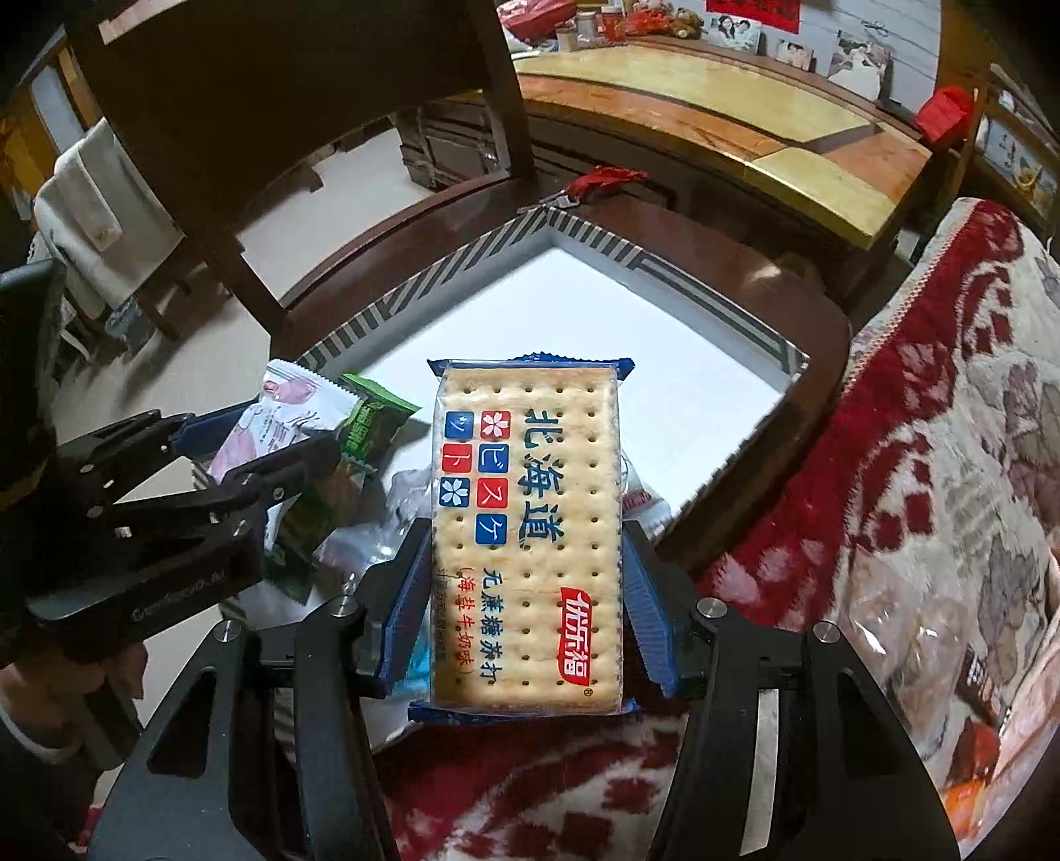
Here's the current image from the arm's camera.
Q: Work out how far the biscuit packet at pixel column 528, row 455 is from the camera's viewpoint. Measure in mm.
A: Estimated at 118 mm.
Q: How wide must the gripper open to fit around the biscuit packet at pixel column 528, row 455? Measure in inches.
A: About 2.1 in, judging by the image.
